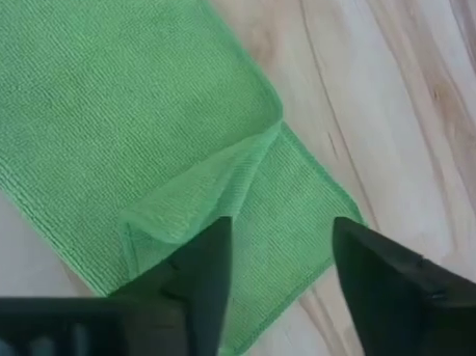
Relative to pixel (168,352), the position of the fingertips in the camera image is higher.
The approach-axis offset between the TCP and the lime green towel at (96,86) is 96 mm.
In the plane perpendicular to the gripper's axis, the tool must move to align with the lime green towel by 97 mm left and 35 mm up.
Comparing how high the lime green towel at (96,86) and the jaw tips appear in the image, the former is higher.
